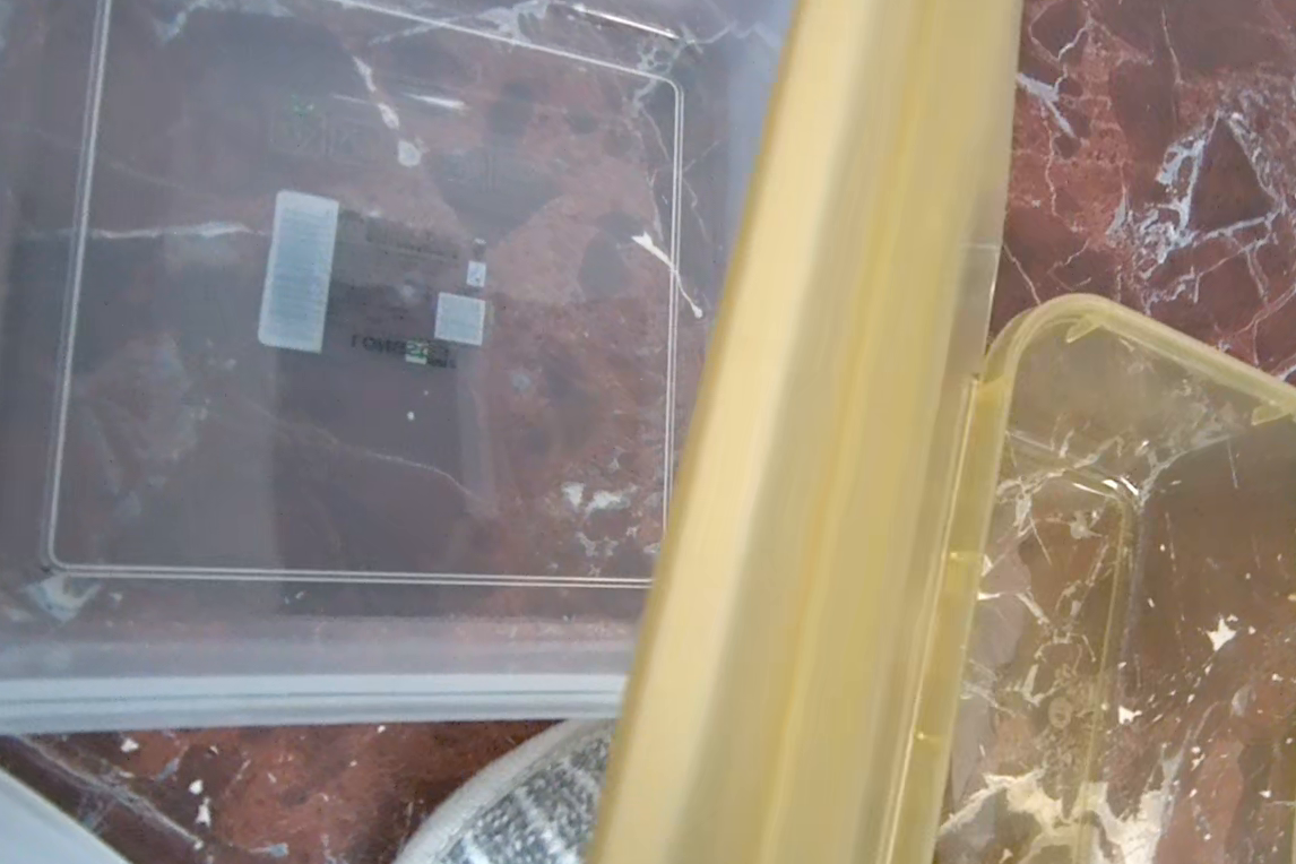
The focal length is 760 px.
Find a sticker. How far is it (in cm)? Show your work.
Pixel: (303, 232)
Opposite edges: (289, 348), (308, 195)
Size in pixels = √((308 - 289)² + (348 - 195)²) = 154 px
True size ≈ 3.5 cm
Depth = focal length × true size / size in pixels = 760 × 3.5 / 154 = 17.3 cm
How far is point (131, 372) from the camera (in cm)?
16.7
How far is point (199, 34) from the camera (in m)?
0.177
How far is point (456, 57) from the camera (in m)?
0.196
